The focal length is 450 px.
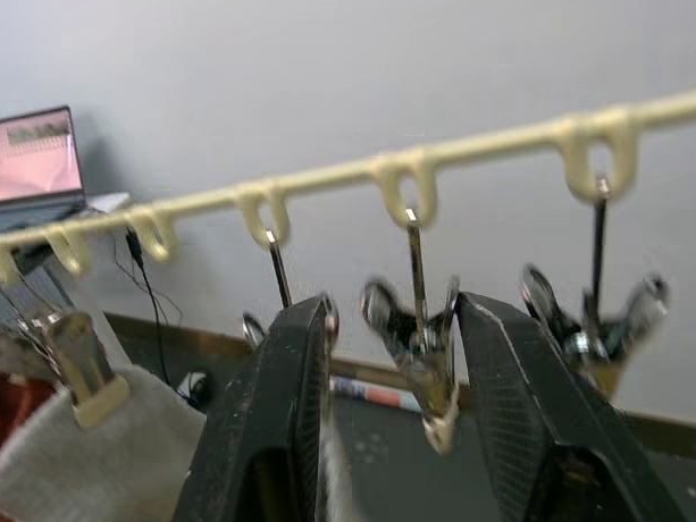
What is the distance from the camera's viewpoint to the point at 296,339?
77 mm

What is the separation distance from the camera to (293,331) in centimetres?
8.0

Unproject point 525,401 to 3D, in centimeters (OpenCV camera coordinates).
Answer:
(2.7, 2.1, 6.7)

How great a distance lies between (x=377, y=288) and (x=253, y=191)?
0.174 feet

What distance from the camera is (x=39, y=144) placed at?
1.046 metres

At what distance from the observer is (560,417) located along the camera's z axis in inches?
2.44

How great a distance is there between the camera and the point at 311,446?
0.070 meters

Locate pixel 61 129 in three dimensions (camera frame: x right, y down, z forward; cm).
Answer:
(-66.4, -30.5, 102.5)

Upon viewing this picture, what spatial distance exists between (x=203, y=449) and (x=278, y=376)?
0.049 feet

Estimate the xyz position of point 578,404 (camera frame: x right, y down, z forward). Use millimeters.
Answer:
(33, 21, 63)

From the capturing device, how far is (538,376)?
6.8 cm

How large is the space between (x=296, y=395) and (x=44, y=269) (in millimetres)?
1026

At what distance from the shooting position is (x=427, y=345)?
4.73 inches

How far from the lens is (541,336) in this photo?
0.076 meters

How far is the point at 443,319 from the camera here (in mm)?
117

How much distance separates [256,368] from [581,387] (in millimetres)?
51
